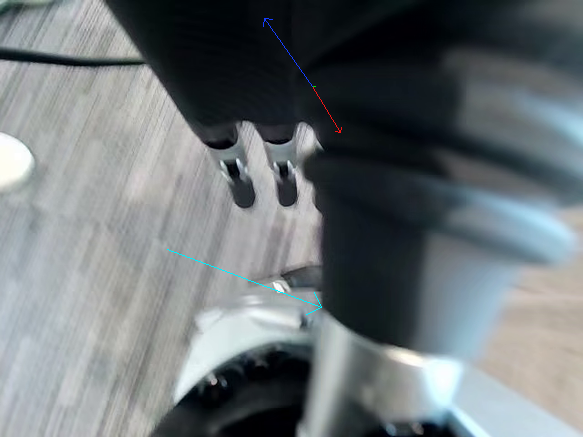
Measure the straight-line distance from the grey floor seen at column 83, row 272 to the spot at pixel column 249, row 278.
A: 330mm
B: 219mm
A
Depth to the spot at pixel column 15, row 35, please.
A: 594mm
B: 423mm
A
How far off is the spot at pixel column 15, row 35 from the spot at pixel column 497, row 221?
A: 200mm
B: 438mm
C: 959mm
C
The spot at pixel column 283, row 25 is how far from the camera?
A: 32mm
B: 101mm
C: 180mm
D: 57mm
D
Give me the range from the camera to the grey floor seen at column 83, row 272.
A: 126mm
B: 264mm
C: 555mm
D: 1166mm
C
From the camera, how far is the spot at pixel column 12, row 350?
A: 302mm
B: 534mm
B
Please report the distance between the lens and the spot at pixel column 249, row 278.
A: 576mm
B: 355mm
A
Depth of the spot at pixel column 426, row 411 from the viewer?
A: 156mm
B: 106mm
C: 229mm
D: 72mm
D
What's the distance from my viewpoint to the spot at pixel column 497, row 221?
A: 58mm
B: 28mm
A
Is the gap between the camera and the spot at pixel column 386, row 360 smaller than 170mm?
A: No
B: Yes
B
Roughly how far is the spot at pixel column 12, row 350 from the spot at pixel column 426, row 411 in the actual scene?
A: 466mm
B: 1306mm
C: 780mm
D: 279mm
C
